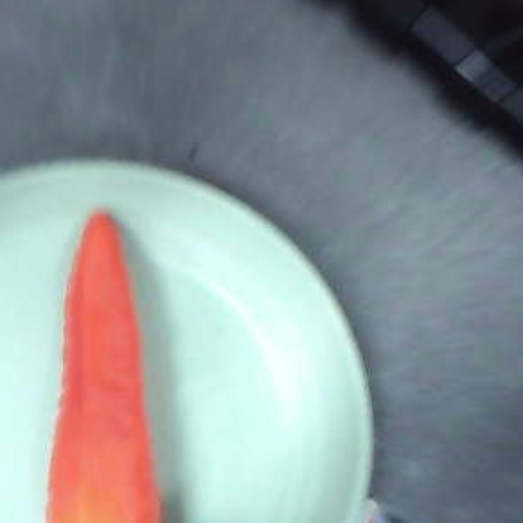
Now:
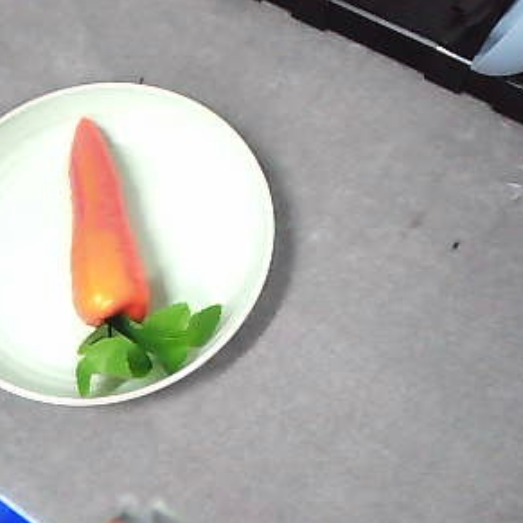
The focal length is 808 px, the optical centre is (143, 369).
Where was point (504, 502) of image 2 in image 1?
out of view
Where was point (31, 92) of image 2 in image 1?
[22, 134]
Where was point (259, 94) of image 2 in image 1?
[366, 216]
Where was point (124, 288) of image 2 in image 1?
out of view
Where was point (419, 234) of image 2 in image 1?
out of view
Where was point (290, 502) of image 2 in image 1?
out of view
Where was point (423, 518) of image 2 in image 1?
out of view
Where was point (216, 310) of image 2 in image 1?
out of view
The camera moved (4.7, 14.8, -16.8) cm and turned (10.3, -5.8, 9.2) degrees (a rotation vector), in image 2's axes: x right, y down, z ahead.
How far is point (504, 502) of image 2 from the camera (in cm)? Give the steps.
In image 1: out of view, so can't triangulate
Estimated depth ≈ 39.5 cm
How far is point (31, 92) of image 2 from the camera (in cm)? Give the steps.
In image 1: (22, 134)
Lens distortion: small
Without the rotation = (22, 134) rotated by (-10.3, 5.8, -9.2) degrees = (84, 301)
Disparity in y = 301 - 92 = 209 px
Pixels from centre = 301 - 369 = -68 px
Depth = (focal length * move down - pixels from centre * move ahead) / disparity = (808 * 14.8 - (-68) * (-16.8)) / 209 = (11958.4 - 1142.4) / 209 = 10816 / 209 = 51.8 cm
